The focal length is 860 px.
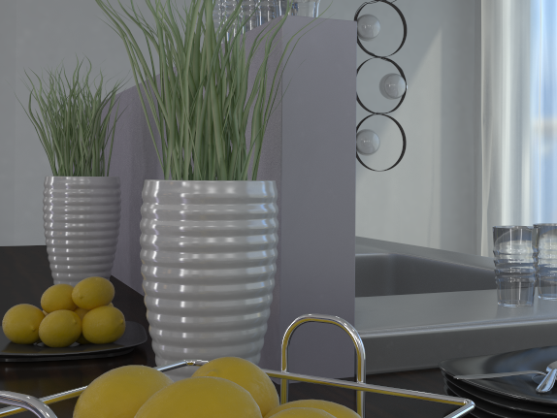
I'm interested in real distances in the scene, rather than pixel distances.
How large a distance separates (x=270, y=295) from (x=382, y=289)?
4.28 feet

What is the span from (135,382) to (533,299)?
95cm

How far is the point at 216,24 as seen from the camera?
1.40 metres

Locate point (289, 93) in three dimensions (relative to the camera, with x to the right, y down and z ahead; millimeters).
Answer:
(14, -140, 1041)

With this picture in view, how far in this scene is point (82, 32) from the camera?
4.28 m

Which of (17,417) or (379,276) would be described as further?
(379,276)

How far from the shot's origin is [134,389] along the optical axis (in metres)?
0.43

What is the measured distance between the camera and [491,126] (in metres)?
5.72

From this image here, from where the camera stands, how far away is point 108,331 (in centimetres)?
121

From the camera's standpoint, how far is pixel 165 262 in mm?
897

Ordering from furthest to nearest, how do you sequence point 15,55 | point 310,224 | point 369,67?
point 369,67
point 15,55
point 310,224

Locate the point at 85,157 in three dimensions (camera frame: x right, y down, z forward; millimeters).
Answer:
(-377, -102, 1729)

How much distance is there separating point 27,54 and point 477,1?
10.4 ft

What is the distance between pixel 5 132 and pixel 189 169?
3.47m

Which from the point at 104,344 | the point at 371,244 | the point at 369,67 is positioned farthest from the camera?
the point at 369,67

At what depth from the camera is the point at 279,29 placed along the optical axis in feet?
3.42

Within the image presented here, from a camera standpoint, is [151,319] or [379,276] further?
[379,276]

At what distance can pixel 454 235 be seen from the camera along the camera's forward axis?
238 inches

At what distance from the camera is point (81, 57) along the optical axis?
169 inches

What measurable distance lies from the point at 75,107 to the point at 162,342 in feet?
2.92

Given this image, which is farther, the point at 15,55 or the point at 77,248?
the point at 15,55

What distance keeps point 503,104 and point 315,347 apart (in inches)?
191

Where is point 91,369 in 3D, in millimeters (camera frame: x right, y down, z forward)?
(-238, 206, 1141)
